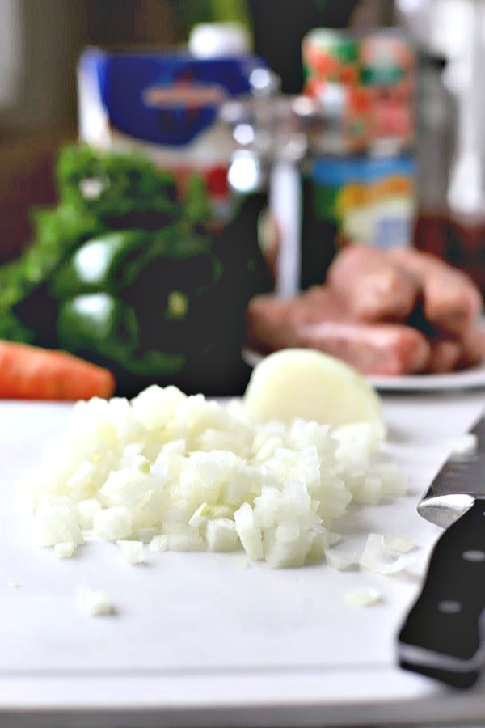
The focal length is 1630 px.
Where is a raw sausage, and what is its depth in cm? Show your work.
Pixel: (335, 332)
Edge pixels: (248, 310), (428, 357)
Apparent size = sqrt((428 - 248)^2 + (357 - 310)^2) = 186 px
Real size: about 10.9 cm
Distance = focal length * real size / apparent size = 1630 * 10.9 / 186 = 95.5 cm
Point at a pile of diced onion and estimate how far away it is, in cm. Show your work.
Pixel: (201, 480)
Edge pixels: (23, 476), (405, 483)
Apparent size = sqrt((405 - 23)^2 + (483 - 476)^2) = 382 px
Real size: about 17.1 cm
Distance = focal length * real size / apparent size = 1630 * 17.1 / 382 = 73.0 cm
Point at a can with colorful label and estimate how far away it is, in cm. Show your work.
Pixel: (355, 208)
Edge pixels: (301, 248), (415, 161)
Apparent size = sqrt((415 - 301)^2 + (248 - 161)^2) = 143 px
Real size: about 9.2 cm
Distance = focal length * real size / apparent size = 1630 * 9.2 / 143 = 104.9 cm
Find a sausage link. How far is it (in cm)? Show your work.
Pixel: (373, 285)
Edge pixels: (333, 260), (412, 309)
Apparent size = sqrt((412 - 333)^2 + (309 - 260)^2) = 93 px
Real size: about 5.5 cm
Distance = focal length * real size / apparent size = 1630 * 5.5 / 93 = 96.4 cm
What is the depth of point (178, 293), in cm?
94.6
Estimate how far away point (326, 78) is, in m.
1.057
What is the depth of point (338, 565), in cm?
69.4
